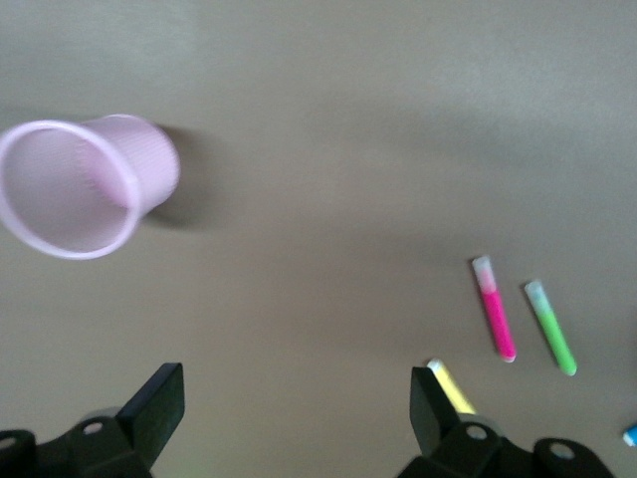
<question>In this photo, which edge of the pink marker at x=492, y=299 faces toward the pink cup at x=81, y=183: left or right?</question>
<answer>left</answer>
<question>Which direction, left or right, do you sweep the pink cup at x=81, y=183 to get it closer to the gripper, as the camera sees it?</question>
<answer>right</answer>
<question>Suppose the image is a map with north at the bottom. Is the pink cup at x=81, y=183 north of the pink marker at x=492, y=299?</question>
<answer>no</answer>
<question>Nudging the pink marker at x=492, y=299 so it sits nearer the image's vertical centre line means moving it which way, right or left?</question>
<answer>left</answer>
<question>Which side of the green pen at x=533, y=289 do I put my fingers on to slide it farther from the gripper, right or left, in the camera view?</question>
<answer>left</answer>
